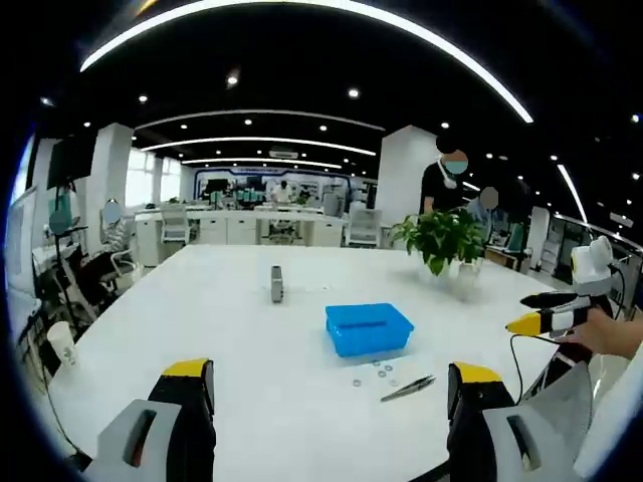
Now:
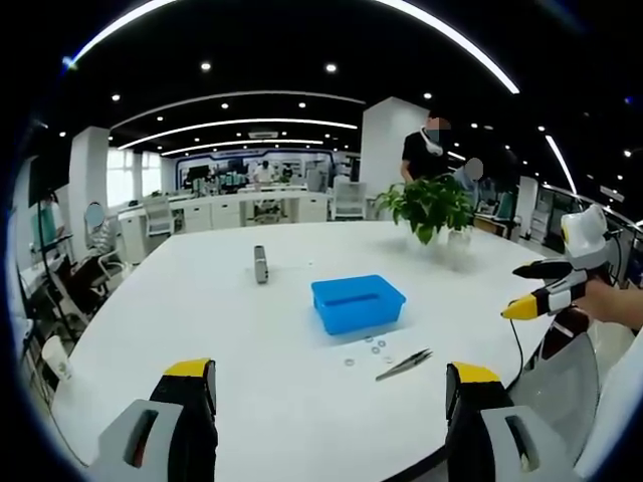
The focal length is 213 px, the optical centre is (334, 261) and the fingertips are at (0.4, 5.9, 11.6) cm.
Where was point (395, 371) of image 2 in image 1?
[399, 393]
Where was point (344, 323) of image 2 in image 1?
[353, 347]
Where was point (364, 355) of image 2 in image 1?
[370, 378]
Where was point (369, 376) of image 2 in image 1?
[374, 397]
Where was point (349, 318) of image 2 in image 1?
[359, 342]
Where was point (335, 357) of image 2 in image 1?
[342, 378]
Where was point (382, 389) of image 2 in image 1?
[386, 410]
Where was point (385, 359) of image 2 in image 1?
[390, 383]
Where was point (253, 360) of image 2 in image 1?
[263, 375]
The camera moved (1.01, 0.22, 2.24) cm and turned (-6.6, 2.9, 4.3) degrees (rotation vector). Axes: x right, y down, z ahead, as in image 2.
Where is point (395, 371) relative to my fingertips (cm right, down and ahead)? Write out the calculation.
Same point in image 1: (399, 393)
Lens distortion: too large to triangulate
Depth: about 29.7 cm
Right of the camera: about 9.7 cm
Down from the camera: about 17.6 cm
From the fingertips = (right, down, depth) - fingertips = (9.7, 17.6, 29.7) - (0.4, 5.9, 11.6) = (9.3, 11.7, 18.1) cm
Would the fingertips close on that exact spot? no
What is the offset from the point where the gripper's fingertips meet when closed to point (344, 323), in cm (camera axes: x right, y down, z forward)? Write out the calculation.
Same point in image 1: (353, 347)
Lens distortion: small
Without the rotation = (353, 347) rotated by (6.6, -2.9, -4.3) degrees = (347, 318)
Shift in y = 318 - 323 = -5 px, too small to triangulate
Depth: about 36.8 cm
Right of the camera: about 1.8 cm
Down from the camera: about 11.2 cm
From the fingertips = (right, down, depth) - fingertips = (1.8, 11.2, 36.8) - (0.4, 5.9, 11.6) = (1.4, 5.3, 25.2) cm
Would the fingertips close on that exact spot? no
